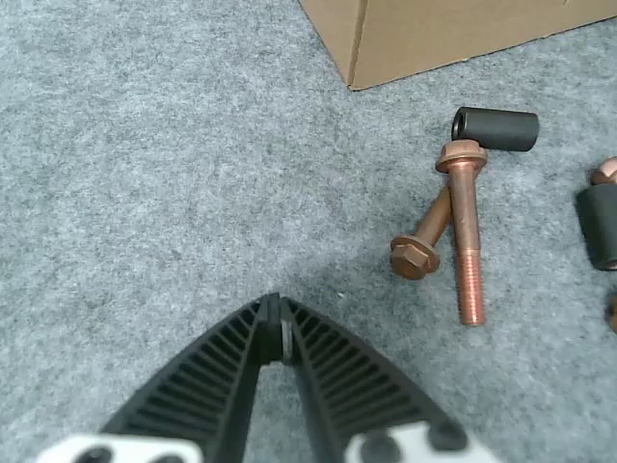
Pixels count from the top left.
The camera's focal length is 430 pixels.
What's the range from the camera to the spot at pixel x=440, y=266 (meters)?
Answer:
0.185 meters
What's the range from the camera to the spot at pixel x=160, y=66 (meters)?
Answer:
0.223 meters
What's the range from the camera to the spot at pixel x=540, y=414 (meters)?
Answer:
0.162 meters
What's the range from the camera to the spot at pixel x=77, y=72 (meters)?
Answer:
0.218 meters
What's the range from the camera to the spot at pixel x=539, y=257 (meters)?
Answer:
0.189 meters
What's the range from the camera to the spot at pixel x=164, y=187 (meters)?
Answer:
0.193 meters
